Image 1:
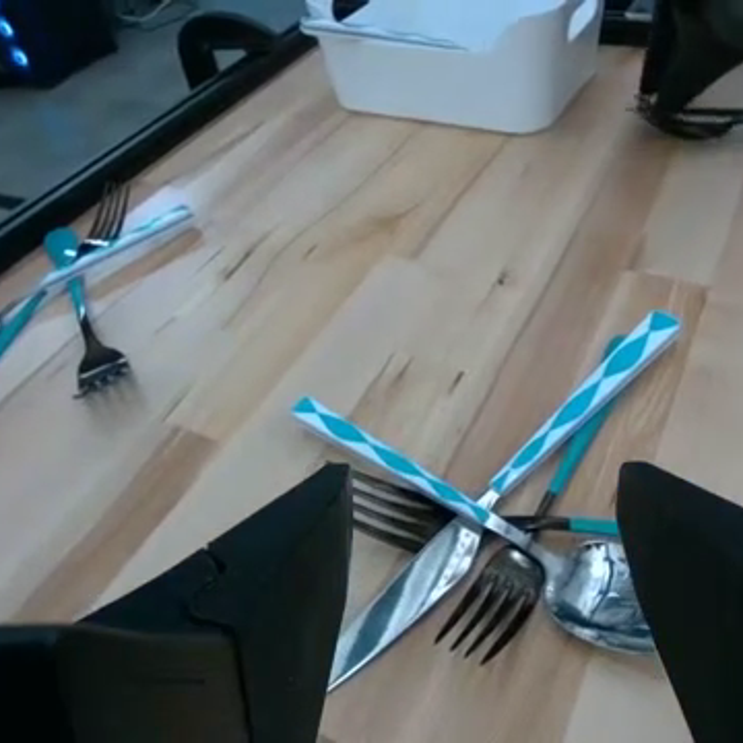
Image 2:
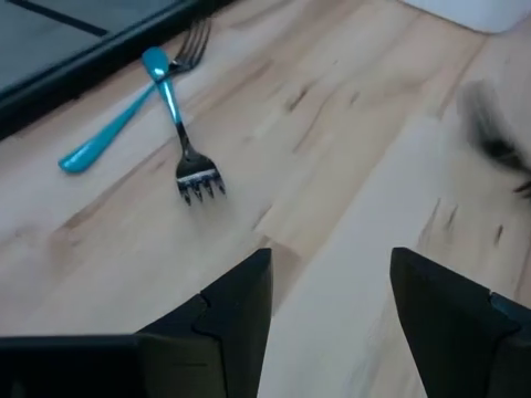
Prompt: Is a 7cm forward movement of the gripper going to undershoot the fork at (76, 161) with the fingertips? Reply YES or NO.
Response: YES

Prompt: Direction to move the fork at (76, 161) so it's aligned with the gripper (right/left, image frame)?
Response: Right

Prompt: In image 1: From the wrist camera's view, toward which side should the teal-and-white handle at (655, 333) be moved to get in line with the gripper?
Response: Left

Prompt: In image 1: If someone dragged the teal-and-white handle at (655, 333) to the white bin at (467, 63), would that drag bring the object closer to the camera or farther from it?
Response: Farther

